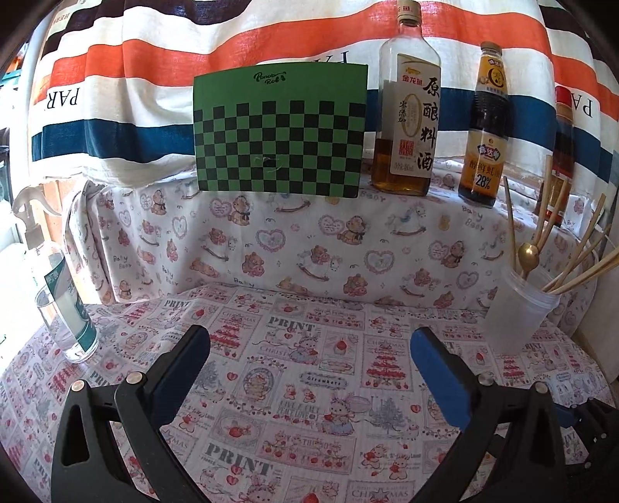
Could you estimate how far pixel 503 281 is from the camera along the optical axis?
0.700ft

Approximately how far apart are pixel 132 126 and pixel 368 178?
35.4 cm

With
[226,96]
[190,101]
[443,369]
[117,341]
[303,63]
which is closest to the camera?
[443,369]

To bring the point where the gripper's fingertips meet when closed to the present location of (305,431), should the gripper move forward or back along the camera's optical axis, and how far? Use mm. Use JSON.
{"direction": "forward", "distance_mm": 26}

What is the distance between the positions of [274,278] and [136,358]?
0.667ft

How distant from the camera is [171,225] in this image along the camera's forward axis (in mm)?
296

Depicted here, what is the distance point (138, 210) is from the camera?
288 millimetres

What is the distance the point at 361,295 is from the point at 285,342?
0.115 meters

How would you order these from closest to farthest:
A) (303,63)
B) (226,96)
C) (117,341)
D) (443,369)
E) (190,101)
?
(443,369) → (303,63) → (226,96) → (117,341) → (190,101)

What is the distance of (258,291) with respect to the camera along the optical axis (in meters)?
0.323

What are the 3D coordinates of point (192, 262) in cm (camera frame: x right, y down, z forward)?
(-16.6, 0.6, 31.2)

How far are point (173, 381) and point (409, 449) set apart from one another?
0.187 metres

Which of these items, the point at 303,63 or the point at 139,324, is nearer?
the point at 303,63

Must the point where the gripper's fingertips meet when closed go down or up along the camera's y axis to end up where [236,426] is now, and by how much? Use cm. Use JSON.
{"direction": "down", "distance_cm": 10.5}

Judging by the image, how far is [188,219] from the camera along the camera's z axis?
0.910 ft

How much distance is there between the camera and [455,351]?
0.229 meters

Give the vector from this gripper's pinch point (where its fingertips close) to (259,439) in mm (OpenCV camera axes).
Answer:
(-39, 110, 16)

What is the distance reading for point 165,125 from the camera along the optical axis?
24.2 centimetres

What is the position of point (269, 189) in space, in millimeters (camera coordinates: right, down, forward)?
(-39, -69, 232)

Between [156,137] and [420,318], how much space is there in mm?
439

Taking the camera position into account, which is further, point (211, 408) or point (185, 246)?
point (185, 246)

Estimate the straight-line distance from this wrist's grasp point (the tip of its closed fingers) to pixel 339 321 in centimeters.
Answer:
15.9

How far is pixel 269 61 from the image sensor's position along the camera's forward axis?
0.250 m

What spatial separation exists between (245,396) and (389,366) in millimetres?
145

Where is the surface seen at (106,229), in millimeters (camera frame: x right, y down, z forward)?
(-356, -52, 305)

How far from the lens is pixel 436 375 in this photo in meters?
0.078

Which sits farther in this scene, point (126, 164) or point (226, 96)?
point (126, 164)
